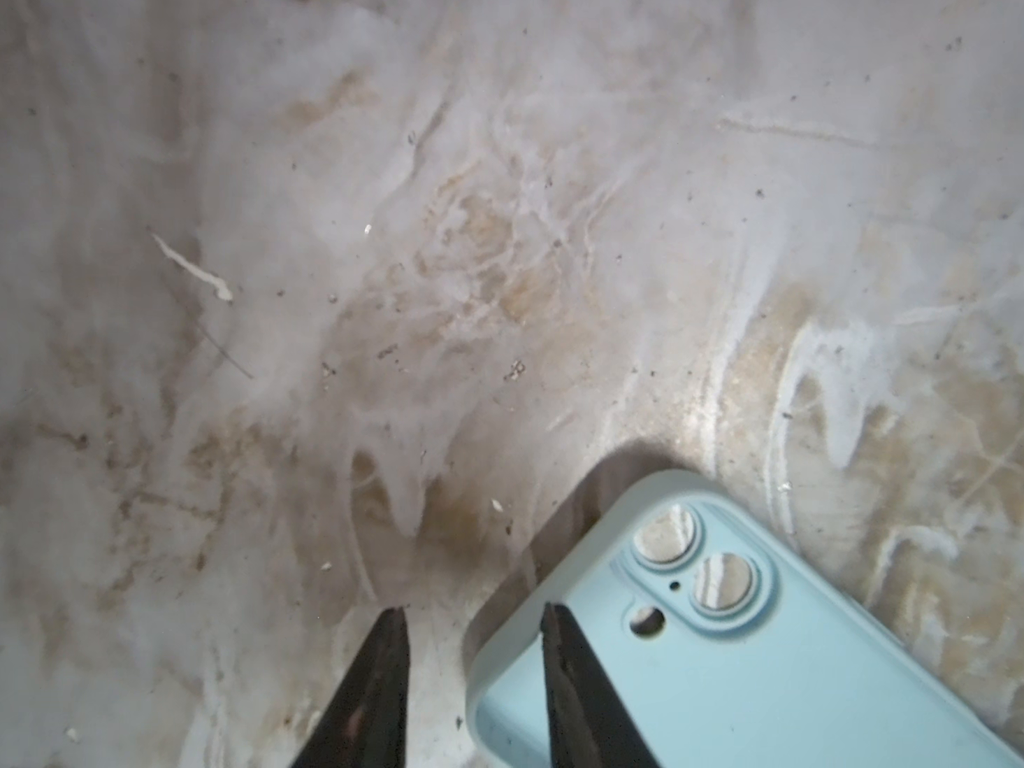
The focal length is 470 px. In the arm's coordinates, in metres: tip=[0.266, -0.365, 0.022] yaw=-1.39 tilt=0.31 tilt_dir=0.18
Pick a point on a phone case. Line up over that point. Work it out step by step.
Phone case: pixel (769, 678)
Going straight down, the gripper lands at: (474, 599)
Offset right in the image ≈ 0.069 m
Offset up in the image ≈ -0.019 m
Image right, in the arm's axes = (cos(yaw), sin(yaw)) = (cos(-1.39), sin(-1.39)) = (0.180, -0.984)
Image up, in the arm's axes = (-sin(yaw), cos(yaw)) = (0.984, 0.180)
Move = offset right × image right + offset up × image up = 0.069 × (0.180, -0.984) + (-0.019) × (0.984, 0.180) = (-0.006, -0.071) m
New position = tip + move = (0.266, -0.365) + (-0.006, -0.071) = (0.260, -0.436) m
Length of the move = √((-0.006)² + (-0.071)²) = 0.071 m
Lined up before the move (within 0.02 m)? 0.071 ≥ 0.02, so no
